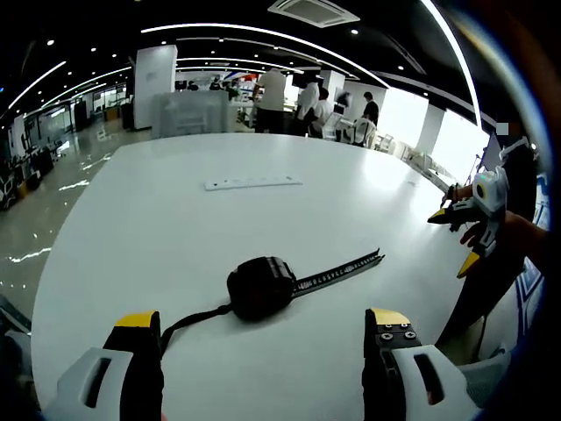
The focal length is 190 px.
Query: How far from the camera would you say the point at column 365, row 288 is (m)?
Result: 0.296 m.
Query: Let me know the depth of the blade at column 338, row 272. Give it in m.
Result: 0.309 m.
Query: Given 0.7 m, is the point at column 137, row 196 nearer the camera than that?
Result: Yes.
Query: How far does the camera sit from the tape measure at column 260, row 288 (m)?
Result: 0.198 m.
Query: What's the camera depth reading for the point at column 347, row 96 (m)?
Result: 3.742 m.
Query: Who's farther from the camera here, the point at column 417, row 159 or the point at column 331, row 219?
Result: The point at column 417, row 159.
